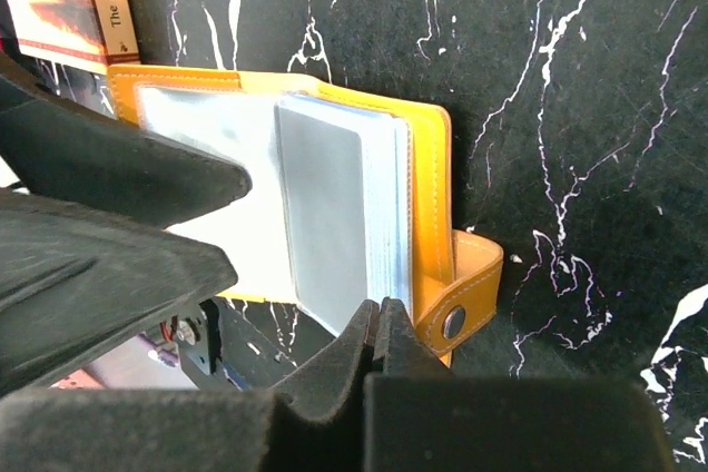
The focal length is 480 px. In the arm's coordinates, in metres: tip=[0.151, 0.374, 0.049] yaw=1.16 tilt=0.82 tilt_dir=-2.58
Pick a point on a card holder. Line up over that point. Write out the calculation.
Card holder: at (458, 258)
Where the gripper would land: (418, 287)
Gap right in the image ~ 0.011 m
Gap up in the image ~ 0.012 m
Image right, in the arm's axes = (cos(yaw), sin(yaw)) = (cos(1.16), sin(1.16)) = (0.399, 0.917)
Image up, in the arm's axes = (-sin(yaw), cos(yaw)) = (-0.917, 0.399)
Move = gap right * image right + gap up * image up = 0.011 * (0.399, 0.917) + 0.012 * (-0.917, 0.399) = (-0.007, 0.015) m
New position = tip + move = (0.151, 0.374) + (-0.007, 0.015) = (0.144, 0.389) m
Length of the move = sqrt((-0.007)**2 + 0.015**2) = 0.017 m
Lined up before the move (within 0.02 m)? 0.017 < 0.02, so yes
